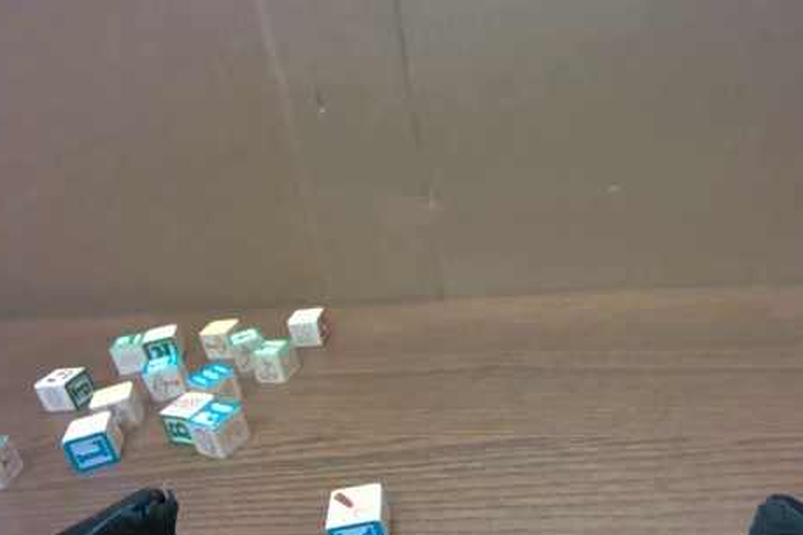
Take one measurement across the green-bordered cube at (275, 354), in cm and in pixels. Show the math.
Real size: about 4.1 cm
Edges: (275, 339), (275, 383)
Size in the image = 383 - 339 = 44 px
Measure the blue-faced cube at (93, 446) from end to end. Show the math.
Real size: about 4.1 cm
Edges: (85, 416), (100, 467)
Size in the image = sqrt((100 - 85)^2 + (467 - 416)^2) = 53 px
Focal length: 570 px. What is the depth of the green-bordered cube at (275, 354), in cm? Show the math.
Depth = focal length * real size / size in the image = 570 * 4.1 / 44 = 53.1 cm
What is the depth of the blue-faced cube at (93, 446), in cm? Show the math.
Depth = focal length * real size / size in the image = 570 * 4.1 / 53 = 44.1 cm
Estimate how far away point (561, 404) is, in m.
0.439
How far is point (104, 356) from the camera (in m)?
0.632
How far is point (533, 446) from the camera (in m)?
0.397
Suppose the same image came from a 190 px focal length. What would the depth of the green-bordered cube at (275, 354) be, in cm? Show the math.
Depth = focal length * real size / size in the image = 190 * 4.1 / 44 = 17.7 cm
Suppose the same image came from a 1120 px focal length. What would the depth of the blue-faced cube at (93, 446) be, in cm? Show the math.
Depth = focal length * real size / size in the image = 1120 * 4.1 / 53 = 86.6 cm
